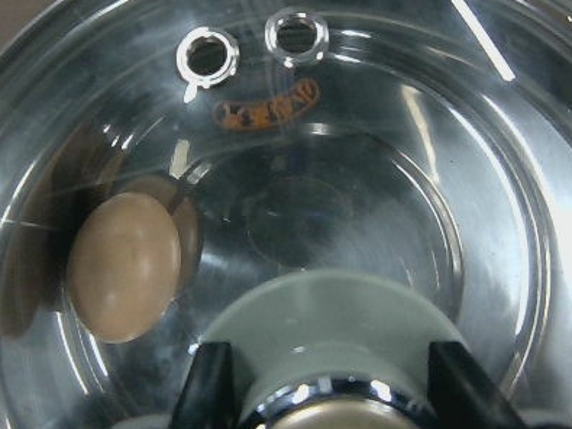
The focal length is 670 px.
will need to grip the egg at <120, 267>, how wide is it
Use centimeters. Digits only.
4.1
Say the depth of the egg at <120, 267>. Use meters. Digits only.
0.247
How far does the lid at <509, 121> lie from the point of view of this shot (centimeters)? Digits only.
23.7
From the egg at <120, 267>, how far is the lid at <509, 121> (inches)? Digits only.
5.9
